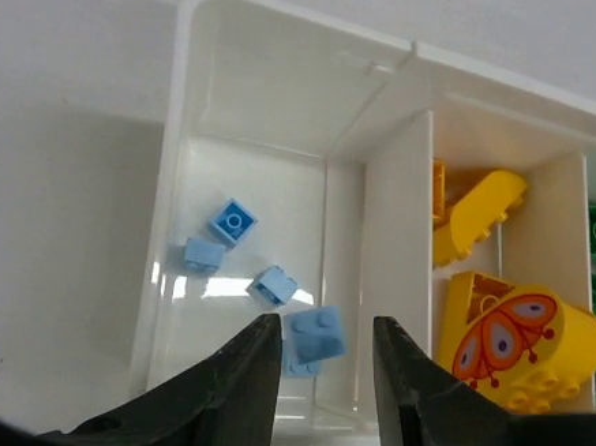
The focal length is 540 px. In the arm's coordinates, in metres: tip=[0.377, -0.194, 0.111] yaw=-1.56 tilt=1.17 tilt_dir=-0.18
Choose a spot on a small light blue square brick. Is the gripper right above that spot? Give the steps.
Small light blue square brick: at (202, 255)
Going straight down, the gripper lands at: (249, 356)
Error right in the image: about -0.026 m
Error up in the image: about 0.041 m
Image right, in the arm's axes = (cos(yaw), sin(yaw)) = (cos(-1.56), sin(-1.56)) = (0.011, -1.000)
Image up, in the arm's axes = (-sin(yaw), cos(yaw)) = (1.000, 0.011)
Move = error right * image right + error up * image up = -0.026 * (0.011, -1.000) + 0.041 * (1.000, 0.011) = (0.041, 0.026) m
Goal = tip + move = (0.377, -0.194) + (0.041, 0.026) = (0.418, -0.168) m
Distance to move = sqrt(0.041^2 + 0.026^2) = 0.049 m
Lined up (within 0.02 m)? 0.049 >= 0.02, so no
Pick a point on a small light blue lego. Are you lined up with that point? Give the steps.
Small light blue lego: at (232, 224)
Going straight down, the gripper lands at: (249, 356)
Error right in the image: about -0.012 m
Error up in the image: about 0.059 m
Image right, in the arm's axes = (cos(yaw), sin(yaw)) = (cos(-1.56), sin(-1.56)) = (0.011, -1.000)
Image up, in the arm's axes = (-sin(yaw), cos(yaw)) = (1.000, 0.011)
Move = error right * image right + error up * image up = -0.012 * (0.011, -1.000) + 0.059 * (1.000, 0.011) = (0.059, 0.013) m
Goal = tip + move = (0.377, -0.194) + (0.059, 0.013) = (0.436, -0.181) m
Distance to move = sqrt(0.059^2 + 0.013^2) = 0.060 m
Lined up (within 0.02 m)? 0.060 >= 0.02, so no
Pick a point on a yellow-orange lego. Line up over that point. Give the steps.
Yellow-orange lego: at (495, 194)
Going straight down, the gripper lands at: (249, 356)
Error right in the image: about 0.113 m
Error up in the image: about 0.082 m
Image right, in the arm's axes = (cos(yaw), sin(yaw)) = (cos(-1.56), sin(-1.56)) = (0.011, -1.000)
Image up, in the arm's axes = (-sin(yaw), cos(yaw)) = (1.000, 0.011)
Move = error right * image right + error up * image up = 0.113 * (0.011, -1.000) + 0.082 * (1.000, 0.011) = (0.083, -0.112) m
Goal = tip + move = (0.377, -0.194) + (0.083, -0.112) = (0.460, -0.306) m
Distance to move = sqrt(0.083^2 + (-0.112)^2) = 0.139 m
Already lined up (within 0.02 m)? 0.139 >= 0.02, so no
